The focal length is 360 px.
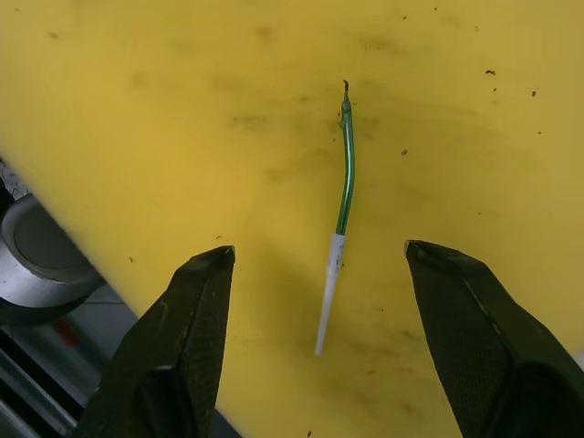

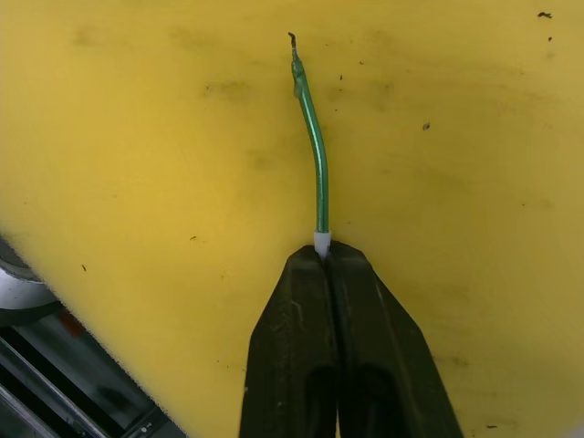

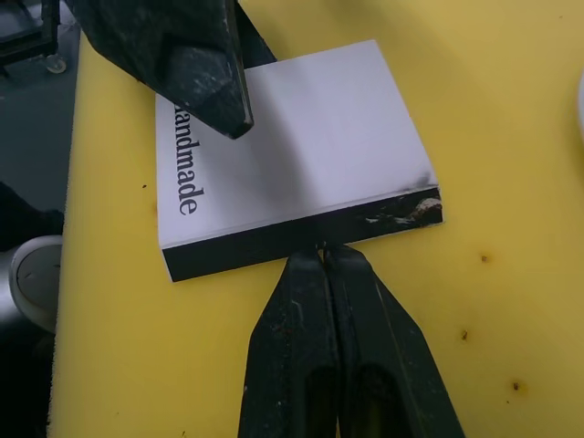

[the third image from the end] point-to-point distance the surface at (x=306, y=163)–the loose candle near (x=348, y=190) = 1.7 cm
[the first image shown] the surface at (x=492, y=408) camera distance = 6.4 cm
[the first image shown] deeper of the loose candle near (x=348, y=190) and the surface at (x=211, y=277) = the loose candle near (x=348, y=190)
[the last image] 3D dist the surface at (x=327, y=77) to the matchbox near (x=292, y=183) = 4.5 cm
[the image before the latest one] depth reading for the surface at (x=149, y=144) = 9.9 cm
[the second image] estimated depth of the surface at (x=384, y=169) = 9.5 cm
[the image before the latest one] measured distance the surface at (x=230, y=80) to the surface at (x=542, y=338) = 11.1 cm
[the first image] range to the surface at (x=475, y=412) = 6.9 cm
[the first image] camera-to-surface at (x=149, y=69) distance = 12.4 cm
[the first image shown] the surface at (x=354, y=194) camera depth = 12.5 cm
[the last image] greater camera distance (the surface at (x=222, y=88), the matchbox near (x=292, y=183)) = the matchbox near (x=292, y=183)
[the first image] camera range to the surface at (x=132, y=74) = 12.5 cm
